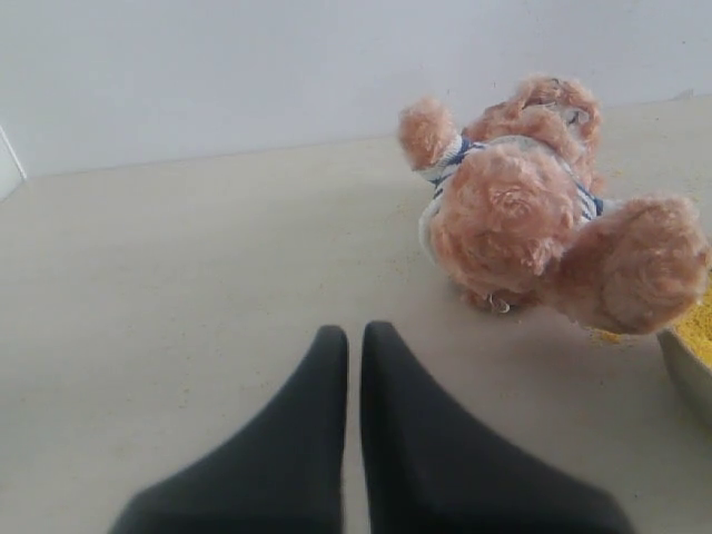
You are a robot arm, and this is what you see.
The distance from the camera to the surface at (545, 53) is 615mm.
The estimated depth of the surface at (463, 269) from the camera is 276mm.
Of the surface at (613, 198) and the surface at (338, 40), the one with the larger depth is the surface at (338, 40).
